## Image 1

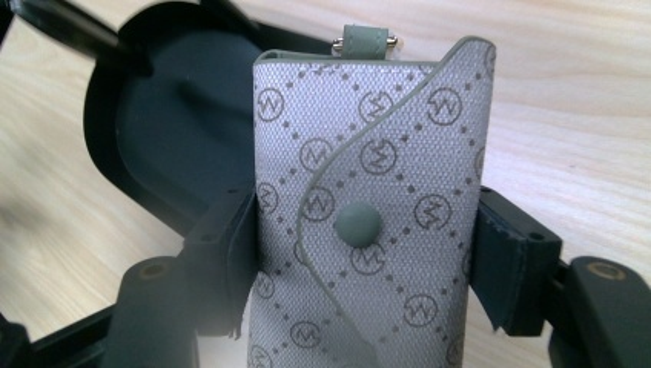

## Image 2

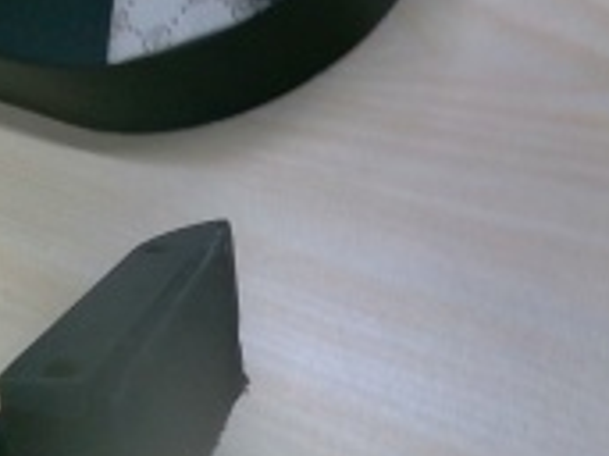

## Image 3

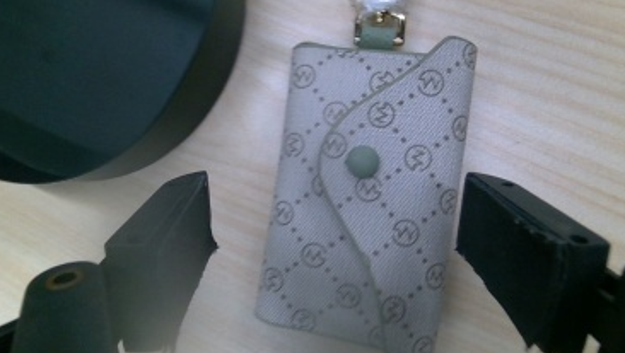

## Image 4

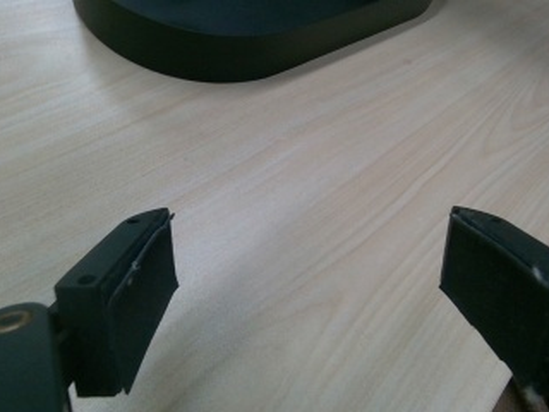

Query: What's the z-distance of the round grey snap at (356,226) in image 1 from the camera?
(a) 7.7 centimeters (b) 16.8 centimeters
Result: a
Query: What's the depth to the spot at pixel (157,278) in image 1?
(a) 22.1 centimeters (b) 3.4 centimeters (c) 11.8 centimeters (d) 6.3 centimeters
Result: d
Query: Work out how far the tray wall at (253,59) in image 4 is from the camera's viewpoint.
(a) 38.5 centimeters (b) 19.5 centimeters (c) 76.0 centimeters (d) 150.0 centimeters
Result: b
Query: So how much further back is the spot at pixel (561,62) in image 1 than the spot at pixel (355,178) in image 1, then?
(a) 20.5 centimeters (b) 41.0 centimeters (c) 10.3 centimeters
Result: c
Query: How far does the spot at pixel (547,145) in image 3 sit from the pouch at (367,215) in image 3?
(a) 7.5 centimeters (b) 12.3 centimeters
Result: a
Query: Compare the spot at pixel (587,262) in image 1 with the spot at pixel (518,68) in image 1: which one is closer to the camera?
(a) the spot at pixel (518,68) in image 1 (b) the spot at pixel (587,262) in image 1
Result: b
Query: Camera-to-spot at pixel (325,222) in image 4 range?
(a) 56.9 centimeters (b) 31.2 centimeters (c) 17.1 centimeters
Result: c
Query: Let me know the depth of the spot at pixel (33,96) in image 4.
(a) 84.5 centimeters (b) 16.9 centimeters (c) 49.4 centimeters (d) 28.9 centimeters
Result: b
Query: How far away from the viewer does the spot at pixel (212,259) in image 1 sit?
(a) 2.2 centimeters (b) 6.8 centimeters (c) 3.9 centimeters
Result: b
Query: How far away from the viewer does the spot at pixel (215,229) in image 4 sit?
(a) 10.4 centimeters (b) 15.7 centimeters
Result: b
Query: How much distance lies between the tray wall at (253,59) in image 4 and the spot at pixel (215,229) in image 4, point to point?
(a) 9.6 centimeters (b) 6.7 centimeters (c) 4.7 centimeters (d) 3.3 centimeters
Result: a
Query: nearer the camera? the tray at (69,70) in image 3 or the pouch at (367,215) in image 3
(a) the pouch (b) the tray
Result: a
